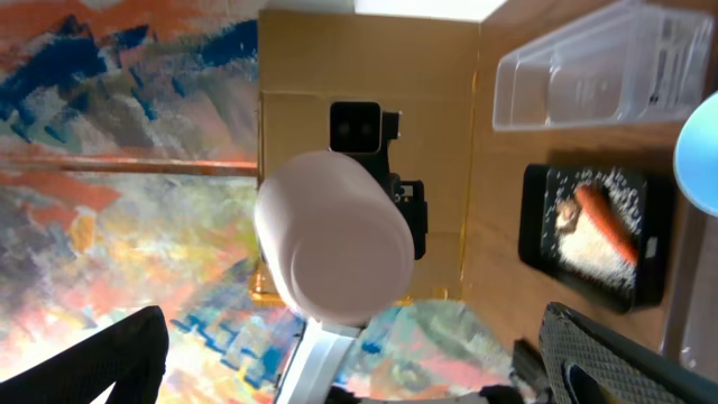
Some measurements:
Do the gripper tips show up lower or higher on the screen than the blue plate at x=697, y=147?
In the image, the gripper tips appear lower than the blue plate at x=697, y=147.
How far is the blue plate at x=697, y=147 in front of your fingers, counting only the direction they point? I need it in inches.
11.1 in along the approach axis.
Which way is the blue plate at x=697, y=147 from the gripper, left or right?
The blue plate at x=697, y=147? right.
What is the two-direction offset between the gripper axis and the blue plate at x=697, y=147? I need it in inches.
Shift 13.4 in right and 1.2 in down.
